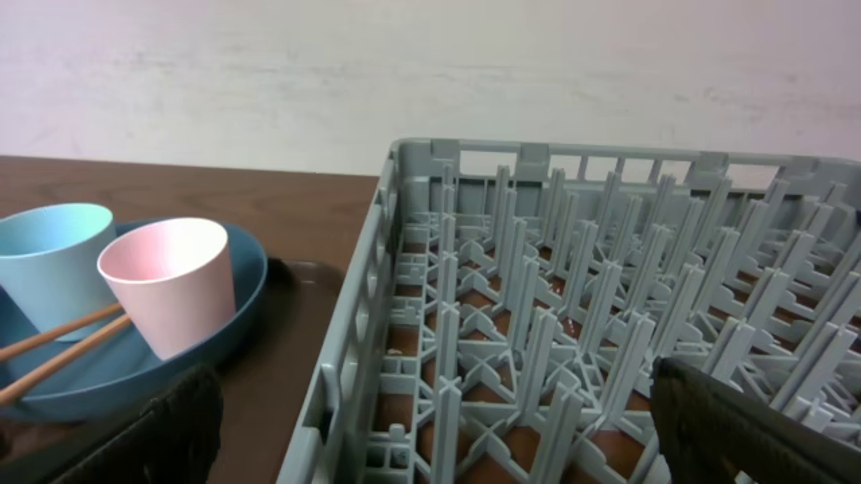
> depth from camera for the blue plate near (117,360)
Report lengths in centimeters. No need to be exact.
The blue plate near (117,360) sits about 31 centimeters away.
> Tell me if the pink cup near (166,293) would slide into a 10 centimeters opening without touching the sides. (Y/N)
Y
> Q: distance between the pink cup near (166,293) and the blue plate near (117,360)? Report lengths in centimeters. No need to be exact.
approx 10 centimeters
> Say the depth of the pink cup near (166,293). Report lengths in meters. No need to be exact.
0.26 meters.
